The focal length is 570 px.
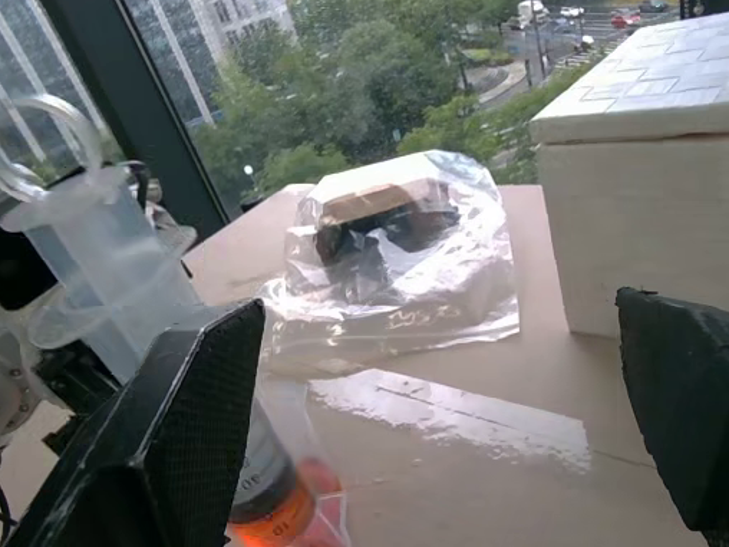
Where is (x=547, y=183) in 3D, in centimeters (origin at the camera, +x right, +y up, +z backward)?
(12.3, 6.0, -38.4)

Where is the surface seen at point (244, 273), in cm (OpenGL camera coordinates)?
(-15.5, -0.1, -74.5)

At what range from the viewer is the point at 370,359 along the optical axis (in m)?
0.496

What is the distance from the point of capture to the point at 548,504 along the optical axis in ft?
1.084

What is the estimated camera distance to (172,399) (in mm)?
68

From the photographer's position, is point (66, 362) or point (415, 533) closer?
point (66, 362)

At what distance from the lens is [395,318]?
50.1cm

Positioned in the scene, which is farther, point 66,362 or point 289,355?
point 289,355

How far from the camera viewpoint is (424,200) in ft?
1.985

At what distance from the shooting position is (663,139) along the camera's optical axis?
1.042 ft

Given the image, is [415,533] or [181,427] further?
[415,533]

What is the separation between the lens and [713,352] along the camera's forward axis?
0.072 metres

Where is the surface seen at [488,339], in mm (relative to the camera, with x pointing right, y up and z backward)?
(101, -55, -467)

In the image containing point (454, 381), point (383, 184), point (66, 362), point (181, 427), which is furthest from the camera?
point (383, 184)

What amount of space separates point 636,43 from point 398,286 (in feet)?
0.919

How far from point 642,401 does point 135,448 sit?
7.8 cm

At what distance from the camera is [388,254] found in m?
0.568

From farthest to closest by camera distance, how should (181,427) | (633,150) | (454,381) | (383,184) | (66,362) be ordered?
(383,184) → (454,381) → (633,150) → (66,362) → (181,427)

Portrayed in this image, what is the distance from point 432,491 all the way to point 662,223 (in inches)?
8.67

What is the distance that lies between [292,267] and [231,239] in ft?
0.938

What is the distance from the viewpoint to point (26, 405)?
1.054ft

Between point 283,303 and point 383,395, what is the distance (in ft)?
0.532
